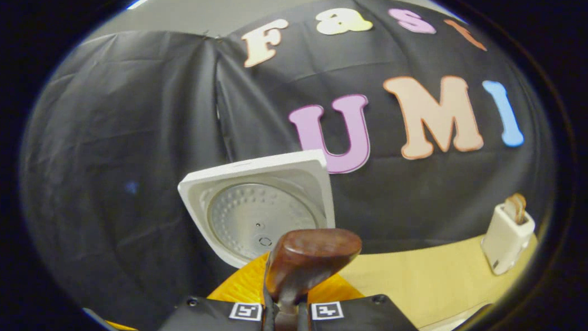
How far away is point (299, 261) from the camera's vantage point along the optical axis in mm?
58

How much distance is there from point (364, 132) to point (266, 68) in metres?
0.492

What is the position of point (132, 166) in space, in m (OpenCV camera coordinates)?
(-0.676, -0.017, 0.522)

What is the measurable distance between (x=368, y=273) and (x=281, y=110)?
2.319ft

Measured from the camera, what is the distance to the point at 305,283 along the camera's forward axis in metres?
0.063

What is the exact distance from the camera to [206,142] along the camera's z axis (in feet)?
2.010

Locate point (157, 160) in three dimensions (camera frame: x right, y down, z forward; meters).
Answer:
(-0.554, -0.038, 0.576)

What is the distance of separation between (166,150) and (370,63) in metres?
0.858

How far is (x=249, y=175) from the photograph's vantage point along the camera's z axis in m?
0.210

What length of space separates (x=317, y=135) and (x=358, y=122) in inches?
6.08

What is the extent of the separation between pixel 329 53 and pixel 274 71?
0.231m

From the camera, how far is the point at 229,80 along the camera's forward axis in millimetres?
686

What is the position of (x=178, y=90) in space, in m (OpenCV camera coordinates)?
(-0.468, -0.370, 0.565)

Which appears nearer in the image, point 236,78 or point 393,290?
point 393,290

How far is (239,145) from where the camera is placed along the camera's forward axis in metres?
0.673

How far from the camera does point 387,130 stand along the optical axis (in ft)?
1.720

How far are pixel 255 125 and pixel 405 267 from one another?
0.784m

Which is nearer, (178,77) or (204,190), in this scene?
(204,190)

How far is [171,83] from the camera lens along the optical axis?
1.825ft

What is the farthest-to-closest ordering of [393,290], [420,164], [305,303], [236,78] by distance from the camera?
[236,78] > [420,164] > [393,290] > [305,303]

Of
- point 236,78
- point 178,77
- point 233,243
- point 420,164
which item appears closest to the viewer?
point 233,243

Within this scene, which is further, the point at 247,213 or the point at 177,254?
the point at 177,254

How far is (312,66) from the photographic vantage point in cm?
56.3
